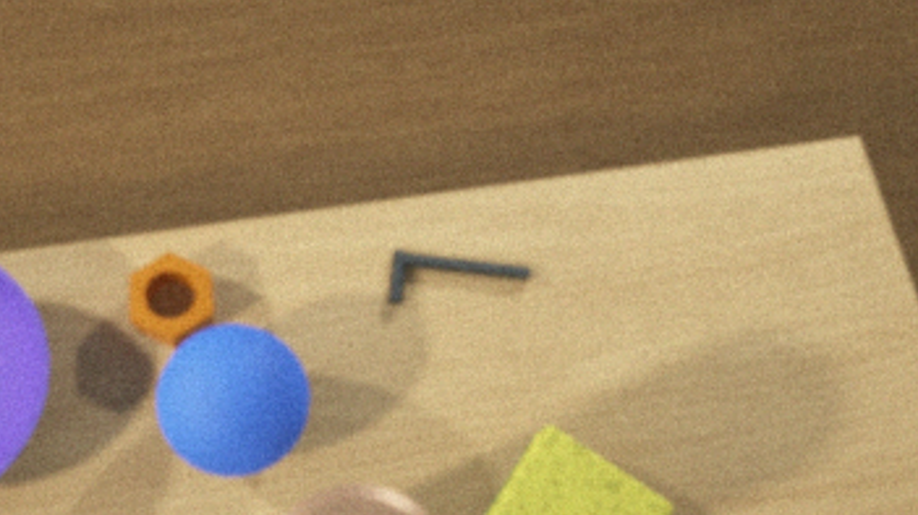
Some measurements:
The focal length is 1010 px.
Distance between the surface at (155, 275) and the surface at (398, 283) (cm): 10.0
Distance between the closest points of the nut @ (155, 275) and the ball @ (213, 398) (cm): 1.0
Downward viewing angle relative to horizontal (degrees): 68
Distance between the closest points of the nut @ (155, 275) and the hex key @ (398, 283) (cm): 7.2
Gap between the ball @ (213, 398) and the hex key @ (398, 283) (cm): 5.3
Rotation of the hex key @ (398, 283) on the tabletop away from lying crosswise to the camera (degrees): 4
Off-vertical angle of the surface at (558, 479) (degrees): 90
